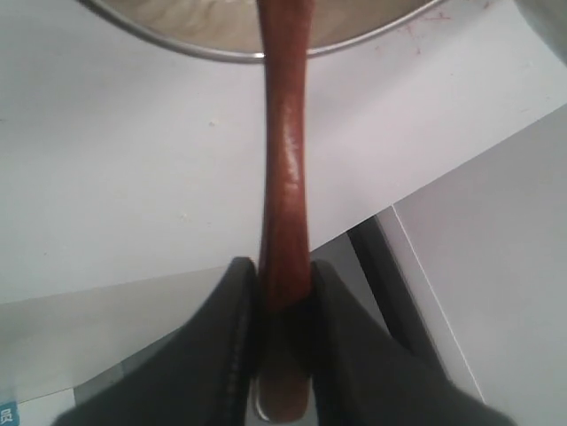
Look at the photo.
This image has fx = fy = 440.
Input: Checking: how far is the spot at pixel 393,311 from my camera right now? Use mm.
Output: 1151
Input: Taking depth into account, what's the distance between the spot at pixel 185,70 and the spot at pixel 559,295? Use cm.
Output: 94.6
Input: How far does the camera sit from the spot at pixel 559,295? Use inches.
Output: 35.3
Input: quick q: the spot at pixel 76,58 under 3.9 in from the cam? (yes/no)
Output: No.
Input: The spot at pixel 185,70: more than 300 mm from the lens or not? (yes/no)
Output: No.
